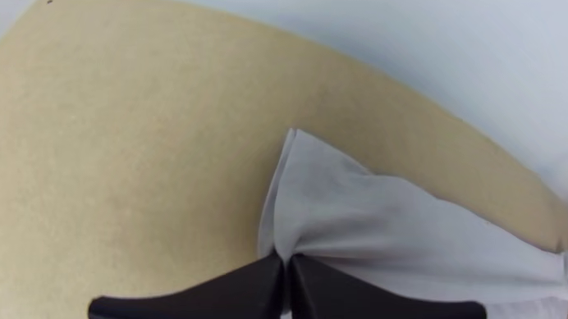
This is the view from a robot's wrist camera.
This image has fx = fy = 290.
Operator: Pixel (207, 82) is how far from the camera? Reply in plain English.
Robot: Close to 191 mm.
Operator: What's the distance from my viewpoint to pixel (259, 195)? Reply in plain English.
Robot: Maybe 167 mm.
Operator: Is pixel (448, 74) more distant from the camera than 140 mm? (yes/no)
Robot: Yes.
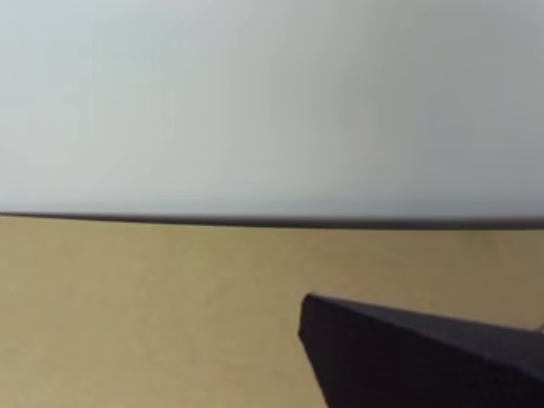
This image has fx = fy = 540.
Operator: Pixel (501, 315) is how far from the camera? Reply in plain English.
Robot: Close to 528 mm.
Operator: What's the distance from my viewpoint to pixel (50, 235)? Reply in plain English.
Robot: Maybe 482 mm.
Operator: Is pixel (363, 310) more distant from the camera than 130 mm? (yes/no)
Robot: No.
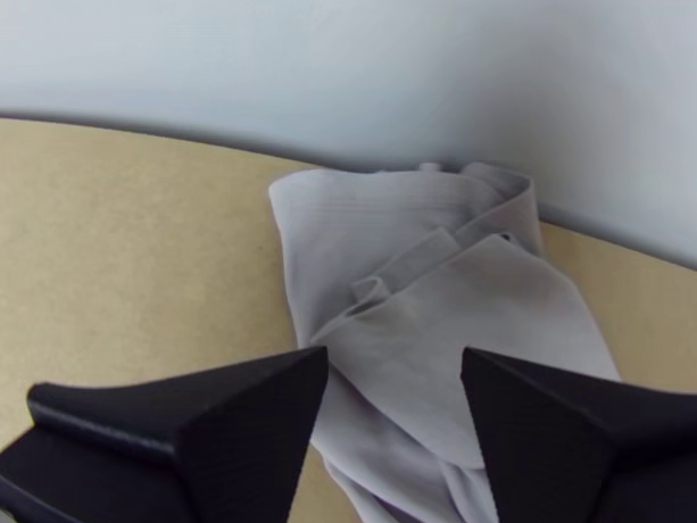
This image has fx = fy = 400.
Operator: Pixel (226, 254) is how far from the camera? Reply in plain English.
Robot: Close to 158 mm.
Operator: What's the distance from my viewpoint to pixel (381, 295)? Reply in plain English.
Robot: Maybe 149 mm.
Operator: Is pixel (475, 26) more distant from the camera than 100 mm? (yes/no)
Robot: Yes.
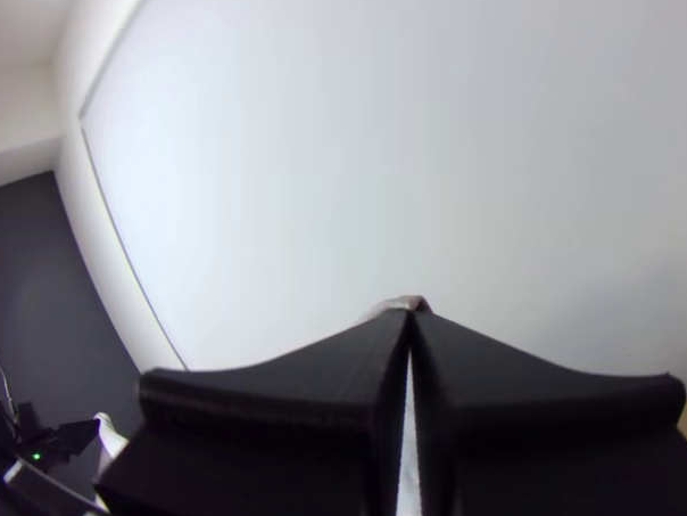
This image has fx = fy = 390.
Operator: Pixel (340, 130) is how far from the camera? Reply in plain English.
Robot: Close to 598 mm.
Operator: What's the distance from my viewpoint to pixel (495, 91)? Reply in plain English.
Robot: Maybe 453 mm.
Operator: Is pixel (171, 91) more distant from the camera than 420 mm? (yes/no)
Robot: Yes.
